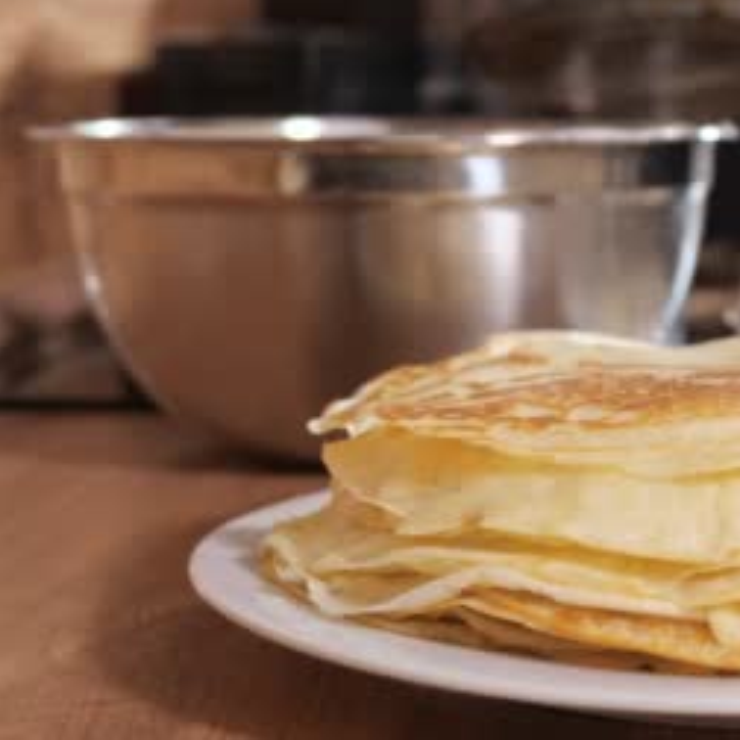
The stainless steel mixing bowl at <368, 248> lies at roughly 35.6 in from the camera.
